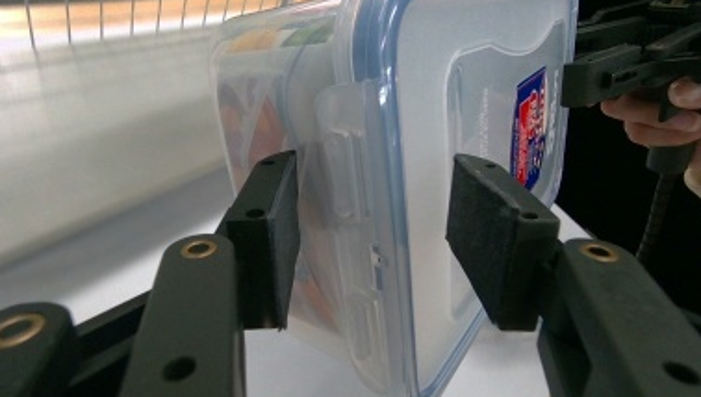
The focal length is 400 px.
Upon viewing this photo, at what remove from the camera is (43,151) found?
257 mm

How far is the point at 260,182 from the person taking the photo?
0.096 metres

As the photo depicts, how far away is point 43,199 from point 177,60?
0.576 feet

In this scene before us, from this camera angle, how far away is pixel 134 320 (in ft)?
0.234

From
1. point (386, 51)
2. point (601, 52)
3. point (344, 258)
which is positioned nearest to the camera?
point (386, 51)

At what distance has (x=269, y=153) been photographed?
0.139 m

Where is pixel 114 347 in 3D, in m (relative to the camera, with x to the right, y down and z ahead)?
(-0.040, 0.025, 0.067)

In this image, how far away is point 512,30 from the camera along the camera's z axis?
0.174m

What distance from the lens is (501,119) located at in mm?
182

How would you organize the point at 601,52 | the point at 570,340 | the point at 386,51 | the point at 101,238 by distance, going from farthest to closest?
the point at 101,238
the point at 601,52
the point at 386,51
the point at 570,340

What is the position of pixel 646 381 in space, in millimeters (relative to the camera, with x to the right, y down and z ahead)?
(33, 20, 45)

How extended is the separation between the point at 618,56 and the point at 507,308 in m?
0.177

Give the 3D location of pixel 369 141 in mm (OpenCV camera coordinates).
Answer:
(5, -14, 100)

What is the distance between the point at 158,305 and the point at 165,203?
9.81 inches

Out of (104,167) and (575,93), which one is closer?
(575,93)

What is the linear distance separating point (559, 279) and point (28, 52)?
1.235ft

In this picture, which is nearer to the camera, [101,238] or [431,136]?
[431,136]

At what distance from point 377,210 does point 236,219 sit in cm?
3.9

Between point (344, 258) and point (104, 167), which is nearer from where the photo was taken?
point (344, 258)

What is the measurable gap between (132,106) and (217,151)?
0.072m

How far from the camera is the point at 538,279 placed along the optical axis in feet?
0.270

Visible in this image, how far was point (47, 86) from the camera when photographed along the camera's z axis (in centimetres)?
28.6

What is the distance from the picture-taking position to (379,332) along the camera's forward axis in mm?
126
